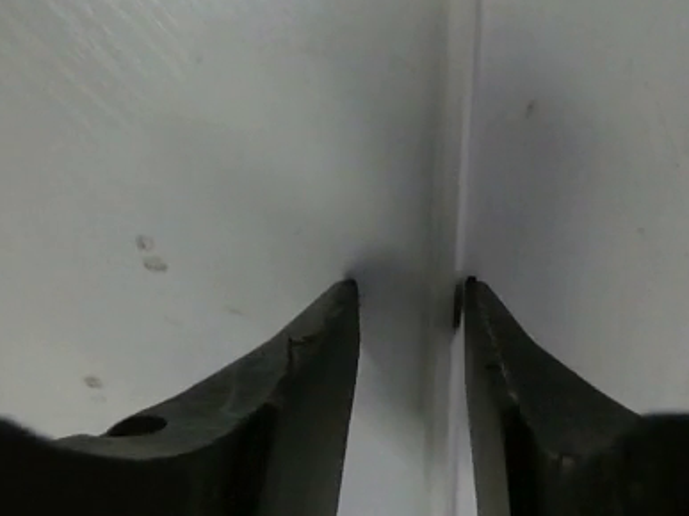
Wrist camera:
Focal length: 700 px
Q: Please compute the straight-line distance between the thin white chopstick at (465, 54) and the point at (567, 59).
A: approx 1.8 centimetres
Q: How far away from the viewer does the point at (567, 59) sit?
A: It's about 12.1 centimetres away.
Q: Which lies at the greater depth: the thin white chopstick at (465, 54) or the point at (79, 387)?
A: the point at (79, 387)
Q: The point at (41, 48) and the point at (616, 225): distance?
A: Just about 11.5 centimetres.
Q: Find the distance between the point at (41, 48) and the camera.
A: Close to 13.2 centimetres.
